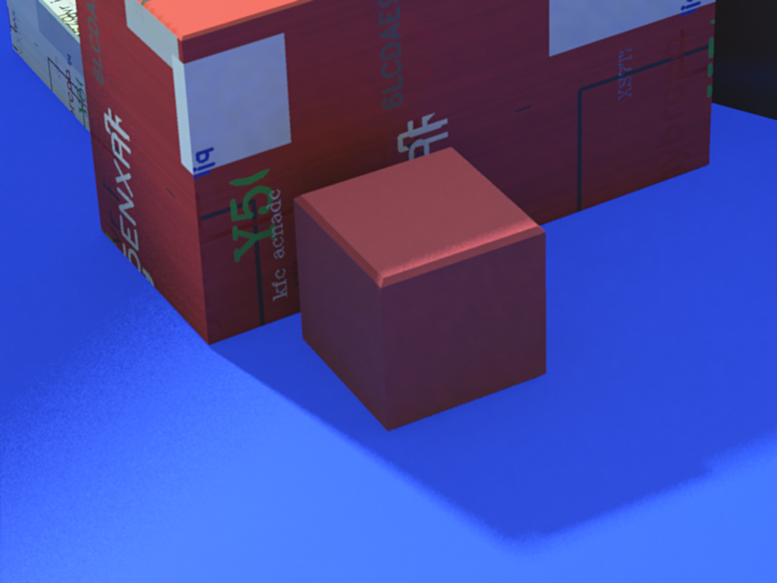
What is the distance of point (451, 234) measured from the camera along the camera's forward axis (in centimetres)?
66.5

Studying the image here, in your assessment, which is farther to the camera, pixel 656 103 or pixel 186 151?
pixel 656 103

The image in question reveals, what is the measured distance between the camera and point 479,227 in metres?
0.667

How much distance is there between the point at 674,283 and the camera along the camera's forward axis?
0.725m

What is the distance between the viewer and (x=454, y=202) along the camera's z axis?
0.677 metres

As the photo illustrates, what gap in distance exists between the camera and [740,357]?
0.697 m

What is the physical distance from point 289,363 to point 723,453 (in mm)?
115

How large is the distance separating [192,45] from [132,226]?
0.280 ft

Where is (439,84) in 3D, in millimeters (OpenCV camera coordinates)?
(13, -53, 705)

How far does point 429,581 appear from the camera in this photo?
0.629 metres

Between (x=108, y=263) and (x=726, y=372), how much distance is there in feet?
0.561

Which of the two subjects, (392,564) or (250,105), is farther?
(250,105)

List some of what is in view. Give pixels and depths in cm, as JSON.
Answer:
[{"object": "block", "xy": [422, 287], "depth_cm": 65.6}]

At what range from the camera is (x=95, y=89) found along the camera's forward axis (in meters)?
0.721

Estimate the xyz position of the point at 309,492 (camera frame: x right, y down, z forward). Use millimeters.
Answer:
(-19, 48, 658)

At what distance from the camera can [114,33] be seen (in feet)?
2.280

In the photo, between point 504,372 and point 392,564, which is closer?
point 392,564

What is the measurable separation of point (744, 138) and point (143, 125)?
7.29 inches
